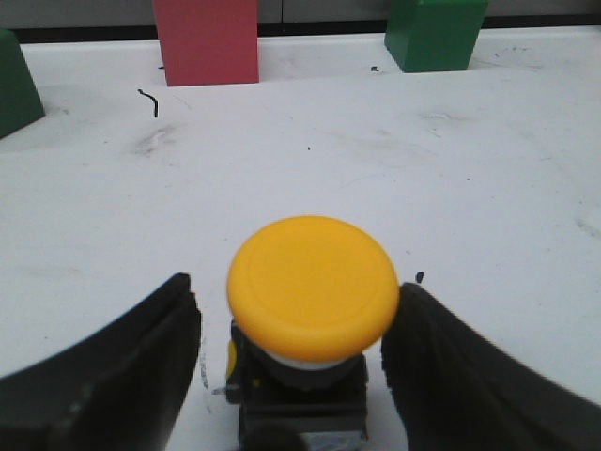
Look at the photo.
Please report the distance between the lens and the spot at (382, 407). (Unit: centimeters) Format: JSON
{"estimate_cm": 15.4}

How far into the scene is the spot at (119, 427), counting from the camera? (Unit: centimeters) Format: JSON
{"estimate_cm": 7.7}

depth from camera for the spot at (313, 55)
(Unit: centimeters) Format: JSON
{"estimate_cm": 34.1}

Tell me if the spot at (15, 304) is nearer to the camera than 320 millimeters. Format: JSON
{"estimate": true}

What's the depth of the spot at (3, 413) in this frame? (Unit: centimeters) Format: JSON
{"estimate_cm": 6.0}

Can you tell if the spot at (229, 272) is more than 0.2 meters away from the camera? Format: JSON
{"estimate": false}

